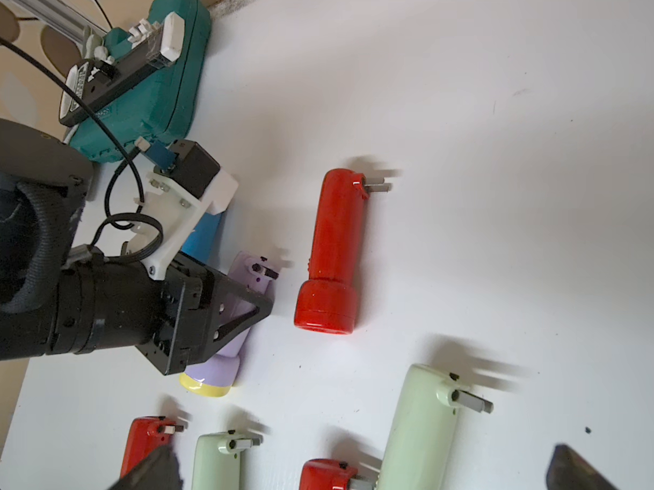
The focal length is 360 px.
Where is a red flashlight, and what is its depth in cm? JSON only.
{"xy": [327, 300], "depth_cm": 26.2}
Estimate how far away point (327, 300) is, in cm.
26.2
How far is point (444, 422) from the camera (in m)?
0.210
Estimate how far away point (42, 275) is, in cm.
19.2
